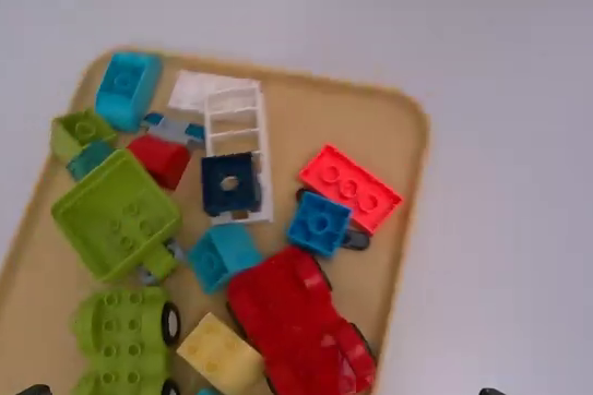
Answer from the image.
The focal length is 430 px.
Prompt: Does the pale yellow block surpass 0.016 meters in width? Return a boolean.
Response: True

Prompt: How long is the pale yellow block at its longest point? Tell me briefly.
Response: 0.052 meters, roughly.

